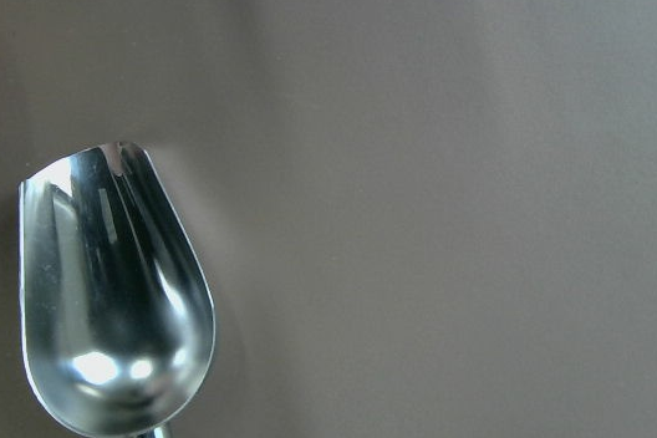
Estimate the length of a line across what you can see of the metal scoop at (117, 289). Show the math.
Physical span: about 14.7 cm
Edges: (117, 143), (117, 437)
Apparent span = 437 - 143 = 294 px
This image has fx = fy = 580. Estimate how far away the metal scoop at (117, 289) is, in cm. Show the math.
Distance from the camera = focal length * physical span / apparent span = 580 * 14.7 / 294 = 29.0 cm
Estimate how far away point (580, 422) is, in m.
0.321
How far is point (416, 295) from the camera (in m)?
0.320
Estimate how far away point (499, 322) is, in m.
0.320
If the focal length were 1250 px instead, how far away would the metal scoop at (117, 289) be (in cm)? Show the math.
Distance from the camera = focal length * physical span / apparent span = 1250 * 14.7 / 294 = 62.5 cm
